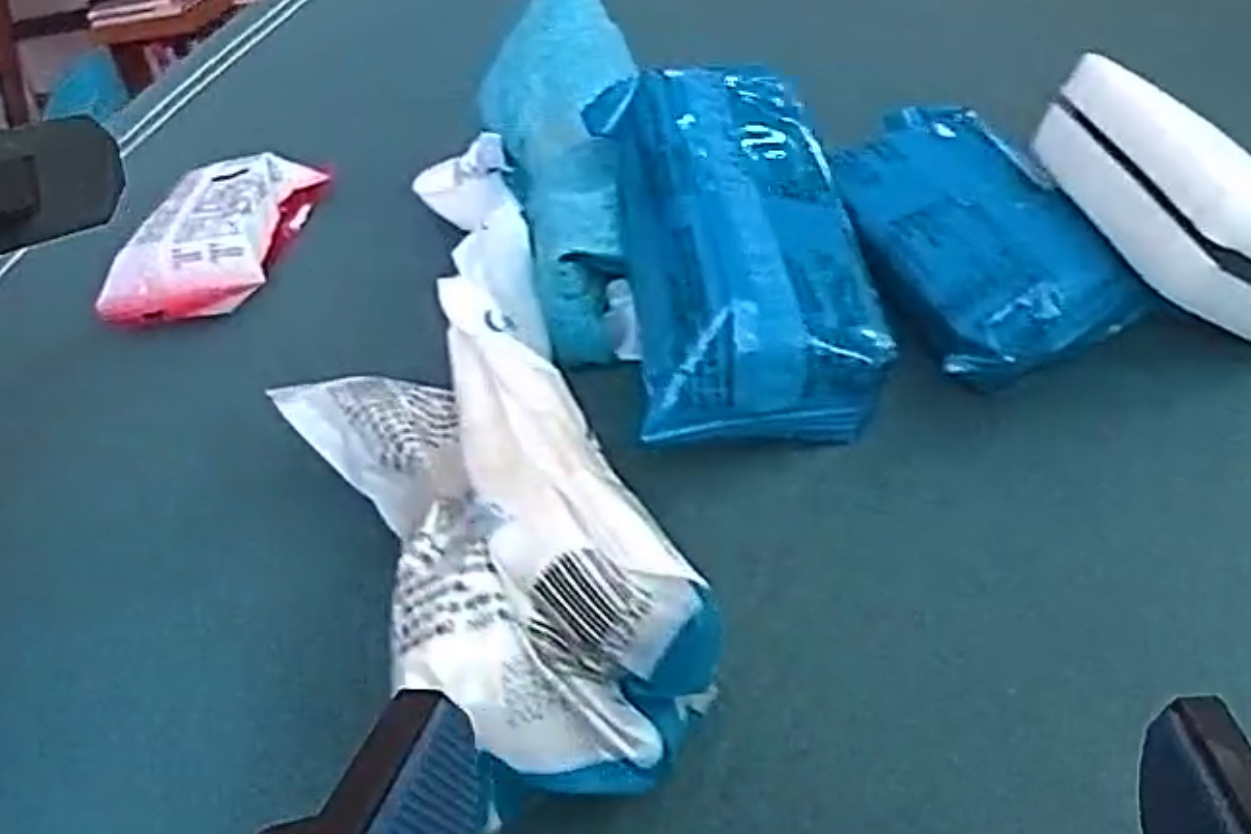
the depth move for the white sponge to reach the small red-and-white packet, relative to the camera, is farther
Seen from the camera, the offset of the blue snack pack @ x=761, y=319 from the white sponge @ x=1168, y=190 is 7.7 cm left, 2.4 cm down and 1.0 cm forward.
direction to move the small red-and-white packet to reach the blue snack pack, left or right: right
